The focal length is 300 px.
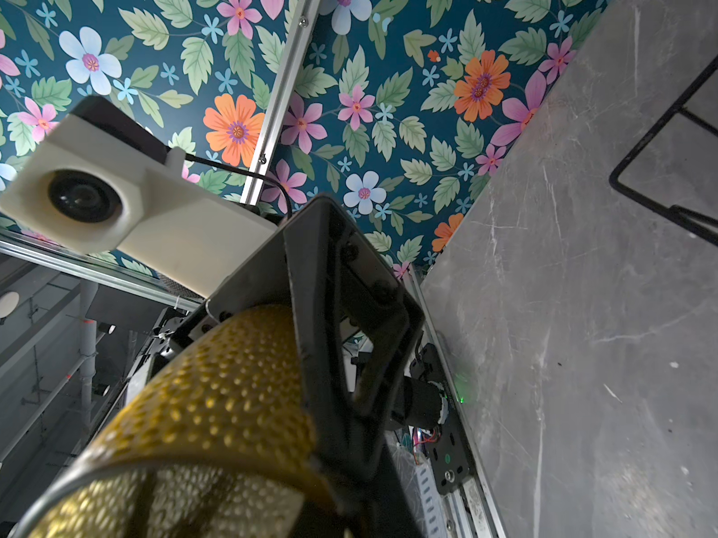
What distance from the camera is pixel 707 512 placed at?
0.213 meters

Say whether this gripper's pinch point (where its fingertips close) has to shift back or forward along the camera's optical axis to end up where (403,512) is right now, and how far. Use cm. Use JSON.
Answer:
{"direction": "back", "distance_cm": 3.4}

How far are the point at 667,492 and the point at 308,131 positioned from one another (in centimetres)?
61.0

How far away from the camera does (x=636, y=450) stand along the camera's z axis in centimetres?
25.5

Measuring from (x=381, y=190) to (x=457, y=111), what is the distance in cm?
19.5

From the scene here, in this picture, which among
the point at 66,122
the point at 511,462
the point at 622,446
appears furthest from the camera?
the point at 511,462

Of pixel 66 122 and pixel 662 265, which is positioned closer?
pixel 66 122

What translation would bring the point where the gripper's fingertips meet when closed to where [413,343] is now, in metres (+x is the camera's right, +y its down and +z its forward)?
(0.025, -0.020, 0.027)

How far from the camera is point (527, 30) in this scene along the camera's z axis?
492mm

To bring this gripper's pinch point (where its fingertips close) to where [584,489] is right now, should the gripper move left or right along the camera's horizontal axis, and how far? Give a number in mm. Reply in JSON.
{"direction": "right", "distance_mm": 204}

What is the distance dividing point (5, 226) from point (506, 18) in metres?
1.034

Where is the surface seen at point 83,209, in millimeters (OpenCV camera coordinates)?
(-105, -21, 112)

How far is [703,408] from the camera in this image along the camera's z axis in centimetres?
22.8

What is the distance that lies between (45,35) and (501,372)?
83.3cm

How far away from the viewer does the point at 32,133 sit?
0.531m

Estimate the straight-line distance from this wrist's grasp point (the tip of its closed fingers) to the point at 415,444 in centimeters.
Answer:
45.3

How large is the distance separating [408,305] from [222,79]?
0.555 m

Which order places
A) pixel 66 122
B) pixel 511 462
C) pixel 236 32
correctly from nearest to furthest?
pixel 66 122 → pixel 511 462 → pixel 236 32

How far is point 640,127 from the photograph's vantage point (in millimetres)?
329

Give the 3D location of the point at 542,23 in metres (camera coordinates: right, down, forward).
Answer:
(0.297, -0.377, 0.487)

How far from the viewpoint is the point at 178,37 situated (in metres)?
0.472

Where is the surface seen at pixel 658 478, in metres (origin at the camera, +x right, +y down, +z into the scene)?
(0.227, 0.150, 0.239)

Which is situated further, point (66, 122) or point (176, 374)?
point (66, 122)

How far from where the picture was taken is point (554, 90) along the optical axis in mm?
465

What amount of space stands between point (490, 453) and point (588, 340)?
0.561 ft

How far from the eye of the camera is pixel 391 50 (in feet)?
1.638
